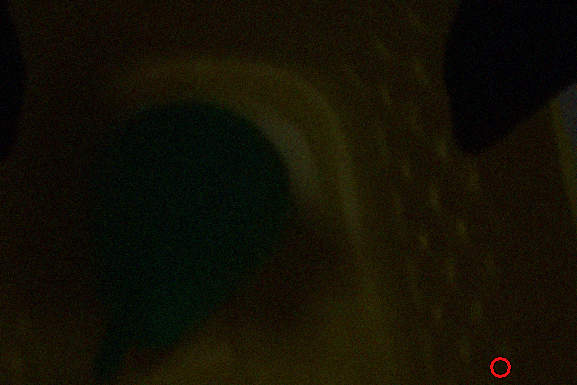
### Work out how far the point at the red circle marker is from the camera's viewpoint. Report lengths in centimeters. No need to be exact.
22

